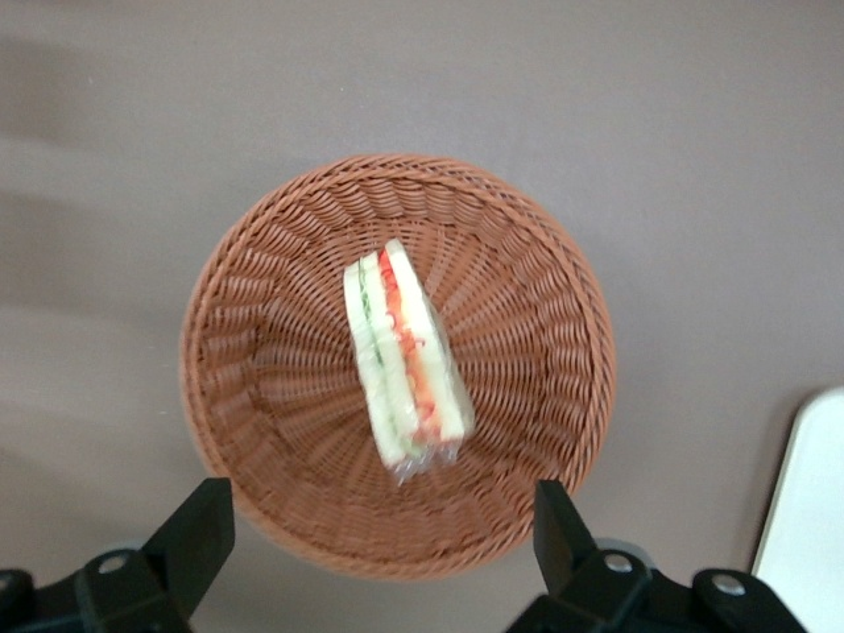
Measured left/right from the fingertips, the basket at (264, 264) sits 100 millimetres left.
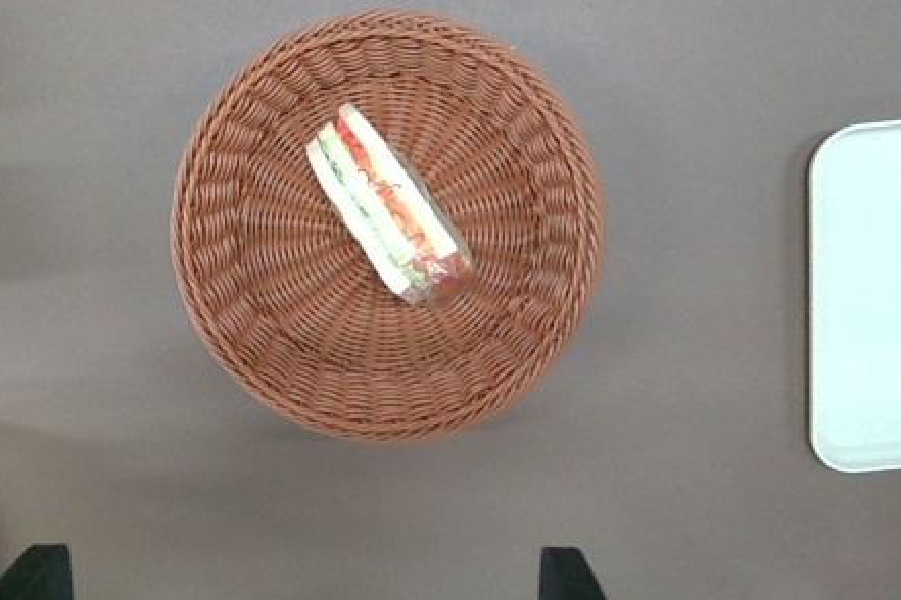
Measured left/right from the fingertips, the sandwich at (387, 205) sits 24 millimetres right.
